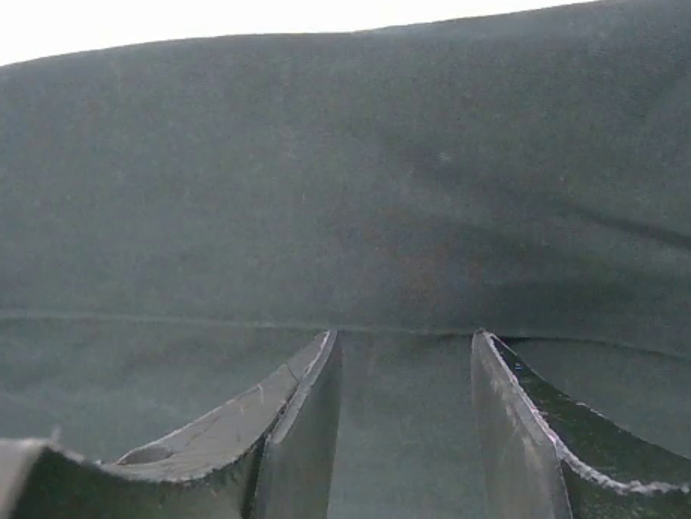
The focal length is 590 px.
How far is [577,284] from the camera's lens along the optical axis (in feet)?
0.523

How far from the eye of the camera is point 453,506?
0.207 m

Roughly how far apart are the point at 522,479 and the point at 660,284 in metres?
0.098

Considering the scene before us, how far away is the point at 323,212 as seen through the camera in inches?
7.53

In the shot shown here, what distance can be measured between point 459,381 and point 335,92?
9.9 cm

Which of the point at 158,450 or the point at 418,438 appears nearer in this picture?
the point at 158,450

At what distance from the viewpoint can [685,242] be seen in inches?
5.84

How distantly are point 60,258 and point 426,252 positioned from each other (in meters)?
0.153

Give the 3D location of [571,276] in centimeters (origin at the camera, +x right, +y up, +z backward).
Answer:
(6.4, -0.5, -16.0)

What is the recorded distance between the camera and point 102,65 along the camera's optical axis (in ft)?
0.675

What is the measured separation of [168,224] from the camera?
0.220 metres

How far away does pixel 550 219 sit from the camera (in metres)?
0.162

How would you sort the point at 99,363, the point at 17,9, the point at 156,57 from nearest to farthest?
the point at 156,57
the point at 17,9
the point at 99,363

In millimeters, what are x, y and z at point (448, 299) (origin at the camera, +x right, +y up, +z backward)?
(32, -12, -181)

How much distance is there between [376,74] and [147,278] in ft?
0.399

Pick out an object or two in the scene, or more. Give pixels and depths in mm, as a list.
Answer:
- cloth (414, 192): 176 mm

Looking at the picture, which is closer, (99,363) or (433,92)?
(433,92)

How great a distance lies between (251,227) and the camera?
0.671 feet
